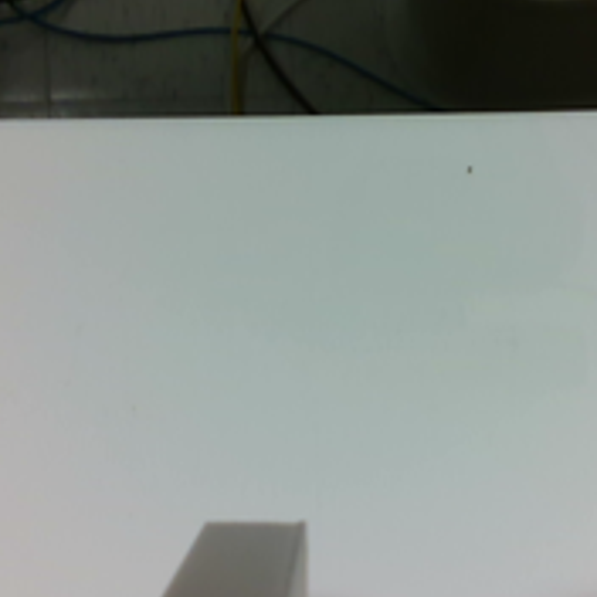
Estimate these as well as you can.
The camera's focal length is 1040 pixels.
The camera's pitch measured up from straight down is 4 degrees.
